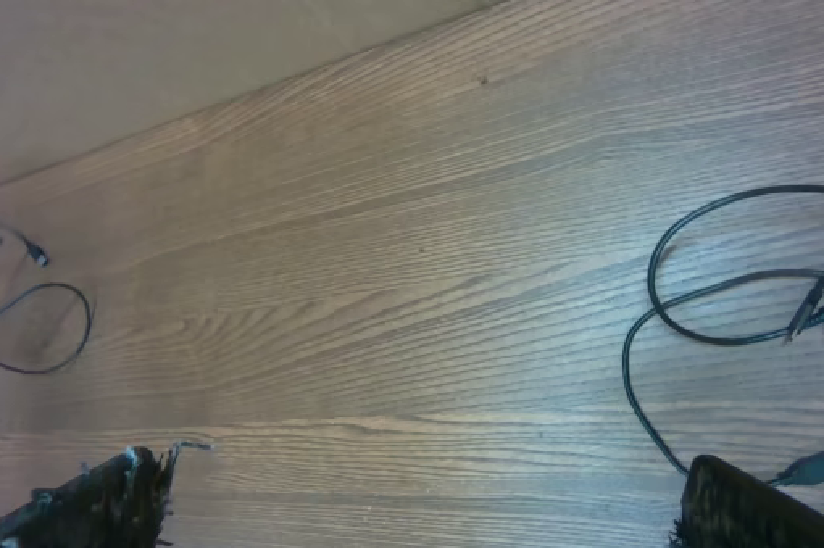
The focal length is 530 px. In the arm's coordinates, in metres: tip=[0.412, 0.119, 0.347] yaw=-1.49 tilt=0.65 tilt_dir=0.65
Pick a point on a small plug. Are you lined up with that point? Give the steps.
Small plug: at (821, 466)
Where the gripper would land, going straight down: (602, 373)
Error right in the picture ≈ 0.144 m
Error up in the picture ≈ -0.059 m
Picture right, in the arm's axes = (cos(yaw), sin(yaw)) = (cos(-1.49), sin(-1.49)) = (0.081, -0.997)
Picture up, in the arm's axes = (-sin(yaw), cos(yaw)) = (0.997, 0.081)
Move = error right * picture right + error up * picture up = 0.144 * (0.081, -0.997) + (-0.059) * (0.997, 0.081) = (-0.047, -0.148) m
Target = tip + move = (0.412, 0.119) + (-0.047, -0.148) = (0.365, -0.029) m
Length of the move = sqrt((-0.047)^2 + (-0.148)^2) = 0.155 m
Lined up (within 0.02 m)? 0.155 >= 0.02, so no
